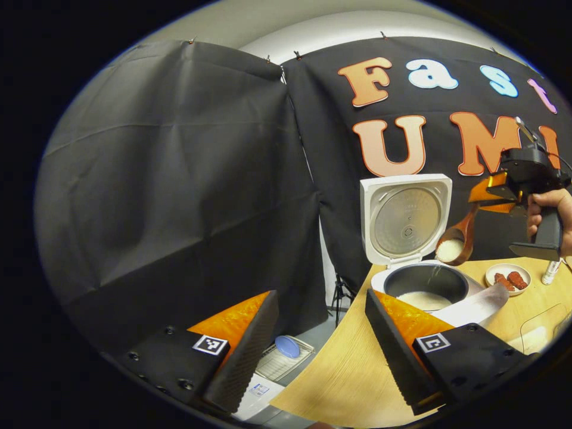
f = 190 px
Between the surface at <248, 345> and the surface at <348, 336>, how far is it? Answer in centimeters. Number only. 43
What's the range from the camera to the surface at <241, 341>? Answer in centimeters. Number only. 8
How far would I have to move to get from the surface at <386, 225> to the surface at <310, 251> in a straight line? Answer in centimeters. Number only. 60
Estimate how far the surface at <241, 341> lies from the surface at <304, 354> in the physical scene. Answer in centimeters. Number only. 121
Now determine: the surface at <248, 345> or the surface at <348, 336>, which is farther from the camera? surface at <348, 336>
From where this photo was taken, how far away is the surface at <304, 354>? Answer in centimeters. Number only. 87
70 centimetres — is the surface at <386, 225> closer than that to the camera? yes
